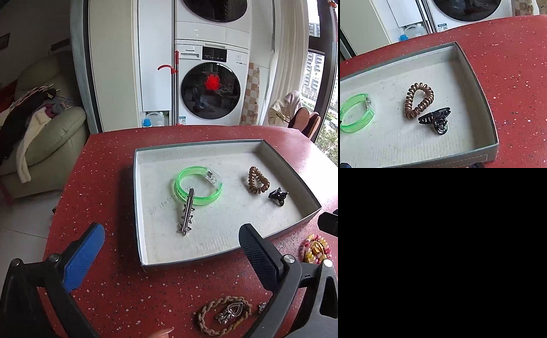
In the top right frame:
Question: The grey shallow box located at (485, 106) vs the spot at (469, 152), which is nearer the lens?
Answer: The spot at (469, 152).

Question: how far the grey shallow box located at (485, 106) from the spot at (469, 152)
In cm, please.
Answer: Roughly 6.3 cm.

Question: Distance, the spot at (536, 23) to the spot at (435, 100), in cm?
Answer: Roughly 34.3 cm.

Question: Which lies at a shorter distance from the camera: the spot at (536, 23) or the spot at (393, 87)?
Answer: The spot at (393, 87).

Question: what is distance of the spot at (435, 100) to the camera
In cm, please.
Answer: Roughly 26.2 cm.

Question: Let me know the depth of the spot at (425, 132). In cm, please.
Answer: Roughly 22.0 cm.

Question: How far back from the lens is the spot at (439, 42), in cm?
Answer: Roughly 40.3 cm.

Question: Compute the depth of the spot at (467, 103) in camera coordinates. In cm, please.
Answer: Roughly 24.5 cm.

